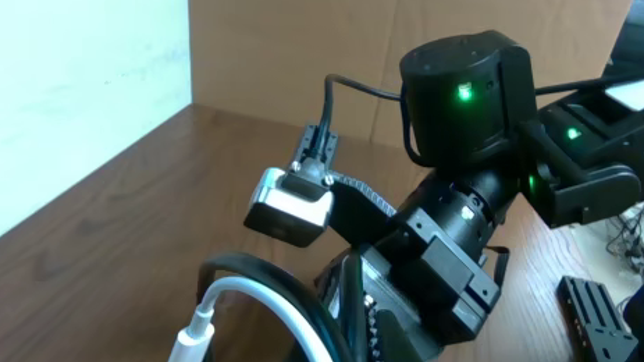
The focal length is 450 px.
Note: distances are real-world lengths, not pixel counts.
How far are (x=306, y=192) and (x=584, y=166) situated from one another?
6.48 inches

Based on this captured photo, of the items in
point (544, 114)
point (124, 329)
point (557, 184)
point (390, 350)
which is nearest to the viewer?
point (390, 350)

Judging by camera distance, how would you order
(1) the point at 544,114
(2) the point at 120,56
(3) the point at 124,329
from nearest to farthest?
(1) the point at 544,114, (3) the point at 124,329, (2) the point at 120,56

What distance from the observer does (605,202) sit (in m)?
0.251

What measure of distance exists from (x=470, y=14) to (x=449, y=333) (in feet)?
2.406

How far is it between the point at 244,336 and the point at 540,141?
0.380 m

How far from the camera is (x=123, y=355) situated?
1.526 feet

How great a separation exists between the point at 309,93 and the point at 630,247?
2.171 m

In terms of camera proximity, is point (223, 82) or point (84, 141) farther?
point (223, 82)

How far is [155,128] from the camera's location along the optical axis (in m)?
0.906

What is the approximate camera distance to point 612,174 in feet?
0.802

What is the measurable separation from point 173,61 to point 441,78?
79.3 centimetres

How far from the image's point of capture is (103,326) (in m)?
0.492

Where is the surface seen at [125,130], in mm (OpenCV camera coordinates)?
(-340, -89, 809)

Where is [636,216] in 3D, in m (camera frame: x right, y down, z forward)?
(1.789, 0.202, 2.440)

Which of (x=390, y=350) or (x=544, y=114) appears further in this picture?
(x=544, y=114)

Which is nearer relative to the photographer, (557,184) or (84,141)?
(557,184)

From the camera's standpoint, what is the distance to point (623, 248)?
7.515 ft

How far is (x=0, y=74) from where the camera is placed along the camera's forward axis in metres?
0.542

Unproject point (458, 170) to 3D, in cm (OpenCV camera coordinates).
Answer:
(7.9, -0.6, 25.8)

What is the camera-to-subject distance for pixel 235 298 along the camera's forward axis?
1.796 feet

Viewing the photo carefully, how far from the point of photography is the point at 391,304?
21.7cm

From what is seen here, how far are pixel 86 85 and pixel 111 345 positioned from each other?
39.9 cm
